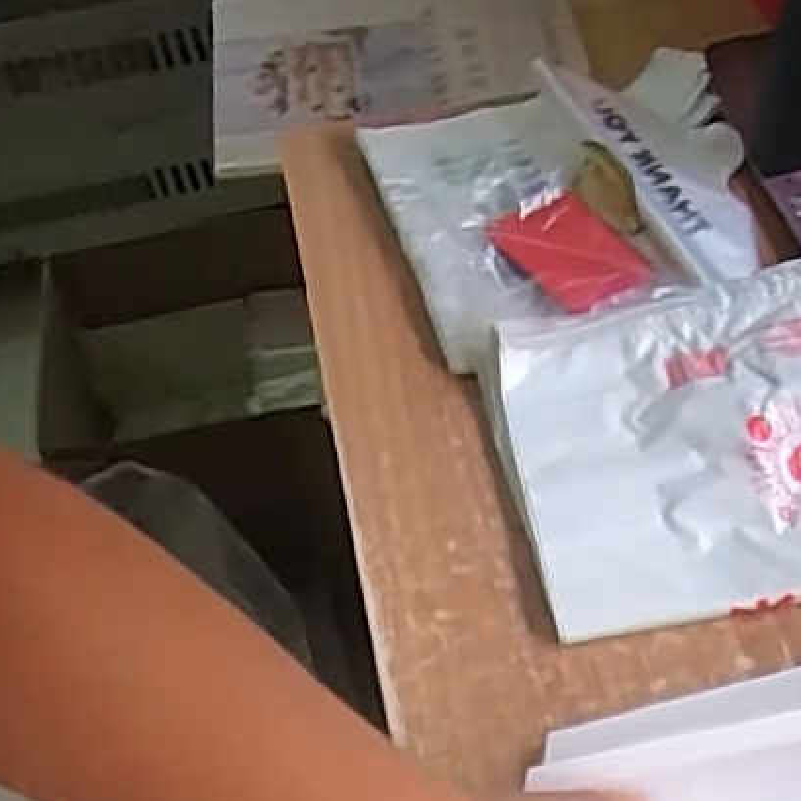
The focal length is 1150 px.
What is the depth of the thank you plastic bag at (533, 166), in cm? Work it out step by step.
Edges: (403, 252), (734, 135)
True size ≈ 21.5 cm
Size in the image = √((734 - 403)² + (252 - 135)²) = 351 px
Distance from the camera = focal length × true size / size in the image = 1150 × 21.5 / 351 = 70.4 cm
